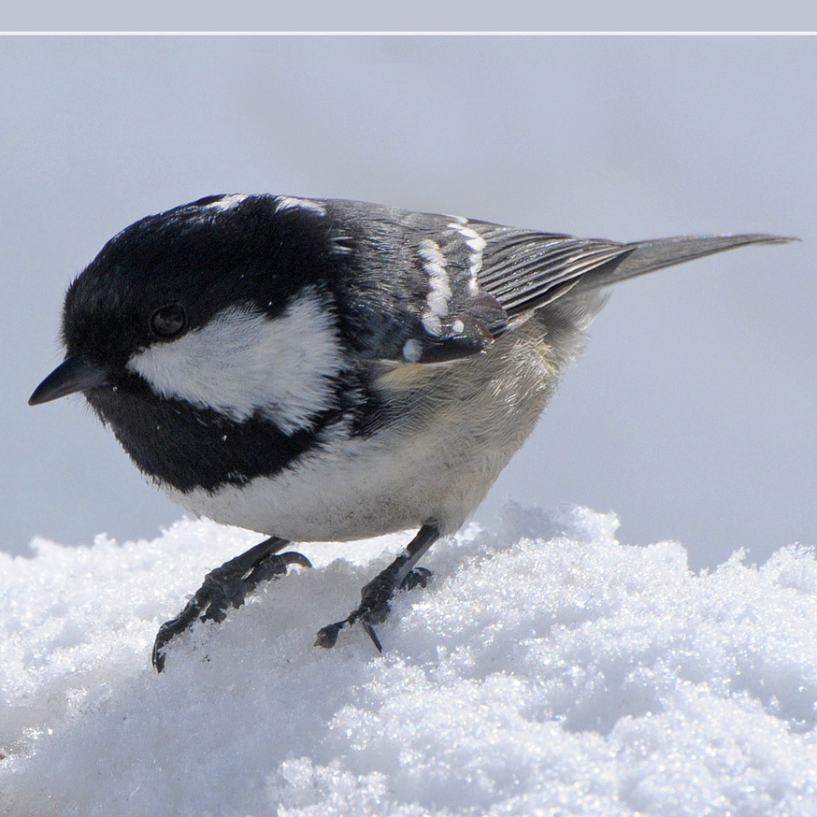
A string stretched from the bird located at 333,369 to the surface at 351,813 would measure 0.061m.
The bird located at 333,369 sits 0.203m from the camera.
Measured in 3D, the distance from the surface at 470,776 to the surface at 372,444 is 0.052m.
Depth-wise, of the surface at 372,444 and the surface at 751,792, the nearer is the surface at 751,792.
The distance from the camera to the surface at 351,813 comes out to 0.170m.
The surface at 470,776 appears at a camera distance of 0.170m.
